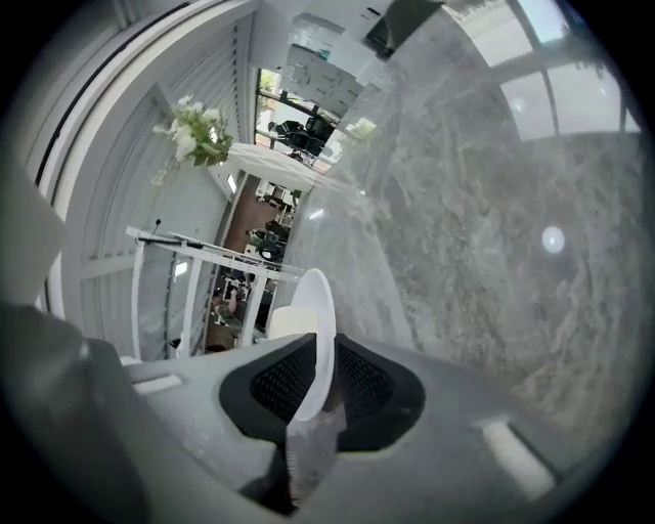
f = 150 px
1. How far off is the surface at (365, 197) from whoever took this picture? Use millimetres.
About 145 millimeters.
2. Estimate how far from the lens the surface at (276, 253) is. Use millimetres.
I'd estimate 1157 millimeters.
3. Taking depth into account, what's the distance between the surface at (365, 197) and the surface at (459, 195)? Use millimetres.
Looks like 91 millimeters.
